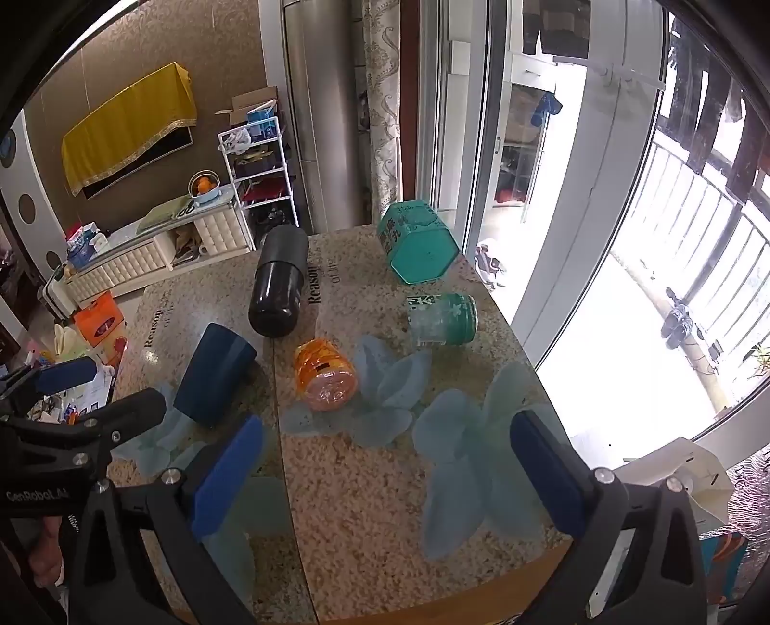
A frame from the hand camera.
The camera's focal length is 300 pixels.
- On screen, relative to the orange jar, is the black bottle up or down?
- Up
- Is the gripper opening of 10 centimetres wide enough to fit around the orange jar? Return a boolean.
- True
